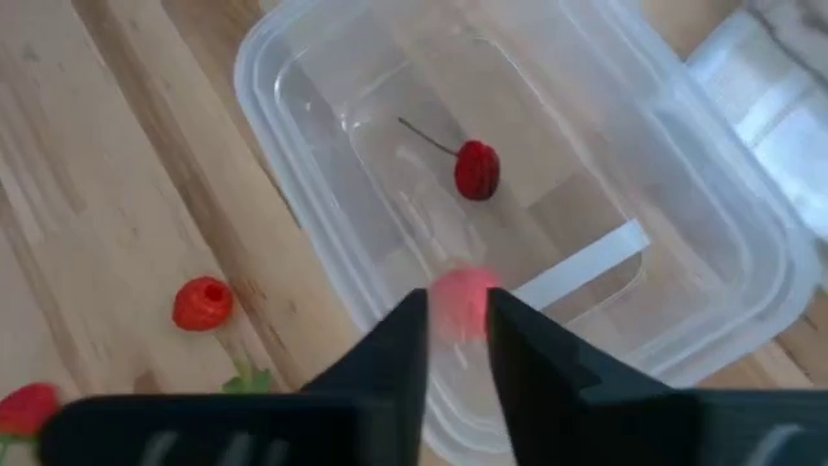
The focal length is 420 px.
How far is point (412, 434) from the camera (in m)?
0.070
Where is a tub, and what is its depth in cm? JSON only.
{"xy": [725, 322], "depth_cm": 11.8}
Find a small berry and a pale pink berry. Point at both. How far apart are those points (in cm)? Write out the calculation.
Small berry: pixel (205, 302), depth ≈ 18.5 cm
Pale pink berry: pixel (462, 300), depth ≈ 17.9 cm
Difference in the image plane ≈ 11.4 cm
Depth difference = 18.5 − 17.9 = 0.6 cm
Total distance = √(difference in the image plane² + depth difference²) = √(11.4² + 0.6²) = 11.4 cm
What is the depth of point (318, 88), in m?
0.205
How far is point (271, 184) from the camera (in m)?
0.204
